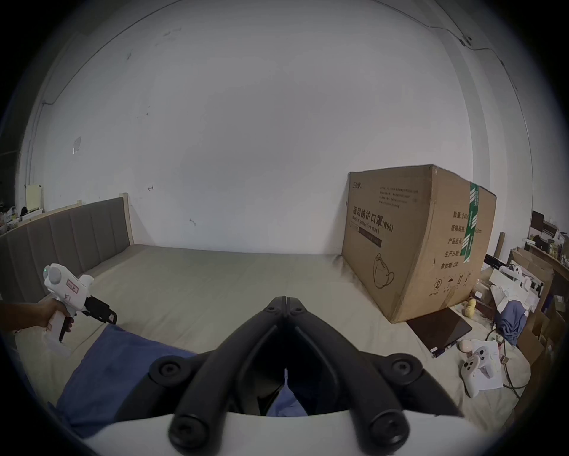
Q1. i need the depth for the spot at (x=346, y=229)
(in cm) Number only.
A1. 93.5

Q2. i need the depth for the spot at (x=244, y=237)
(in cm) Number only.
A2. 96.8

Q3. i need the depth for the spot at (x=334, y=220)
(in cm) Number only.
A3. 95.7

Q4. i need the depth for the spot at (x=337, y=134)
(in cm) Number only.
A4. 82.7

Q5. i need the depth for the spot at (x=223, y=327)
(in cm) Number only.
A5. 41.2

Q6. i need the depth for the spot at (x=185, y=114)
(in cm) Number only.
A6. 76.4

